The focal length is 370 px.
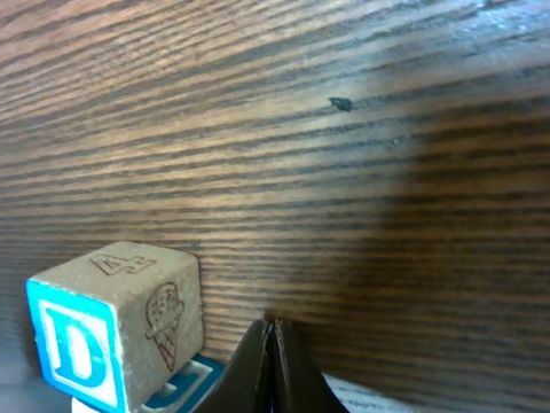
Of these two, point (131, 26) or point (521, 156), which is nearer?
point (521, 156)

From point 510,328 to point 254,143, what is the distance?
0.07m

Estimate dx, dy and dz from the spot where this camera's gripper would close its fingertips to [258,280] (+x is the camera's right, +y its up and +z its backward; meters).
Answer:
(-0.003, 0.015, -0.002)

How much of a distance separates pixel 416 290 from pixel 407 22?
2.13 inches

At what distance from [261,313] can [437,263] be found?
46mm

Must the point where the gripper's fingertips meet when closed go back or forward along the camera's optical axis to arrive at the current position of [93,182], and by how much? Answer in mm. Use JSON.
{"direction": "forward", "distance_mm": 20}

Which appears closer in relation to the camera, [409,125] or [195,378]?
[409,125]

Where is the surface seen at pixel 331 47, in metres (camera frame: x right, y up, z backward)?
(0.012, 0.033, -0.076)

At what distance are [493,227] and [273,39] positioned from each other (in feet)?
0.20

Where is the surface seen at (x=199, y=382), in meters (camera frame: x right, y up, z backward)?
(-0.020, -0.048, -0.101)

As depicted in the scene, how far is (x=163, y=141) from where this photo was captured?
100mm

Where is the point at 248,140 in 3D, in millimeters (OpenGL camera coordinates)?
(-6, 16, -89)

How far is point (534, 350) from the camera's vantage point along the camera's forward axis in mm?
74

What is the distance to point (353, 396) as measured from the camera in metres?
0.09

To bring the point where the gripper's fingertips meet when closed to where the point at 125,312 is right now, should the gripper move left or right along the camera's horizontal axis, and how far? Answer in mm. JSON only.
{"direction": "left", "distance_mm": 31}

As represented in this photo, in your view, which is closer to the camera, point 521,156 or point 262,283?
point 521,156

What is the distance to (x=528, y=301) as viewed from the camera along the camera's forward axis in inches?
2.83

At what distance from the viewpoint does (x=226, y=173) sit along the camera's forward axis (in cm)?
9.4

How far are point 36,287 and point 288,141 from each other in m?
0.07

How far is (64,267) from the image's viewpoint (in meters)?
0.09

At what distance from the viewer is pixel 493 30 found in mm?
64

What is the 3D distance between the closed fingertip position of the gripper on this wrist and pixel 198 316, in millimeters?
24

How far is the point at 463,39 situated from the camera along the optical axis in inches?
2.61

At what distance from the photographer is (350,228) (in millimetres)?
84

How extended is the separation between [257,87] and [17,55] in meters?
0.09
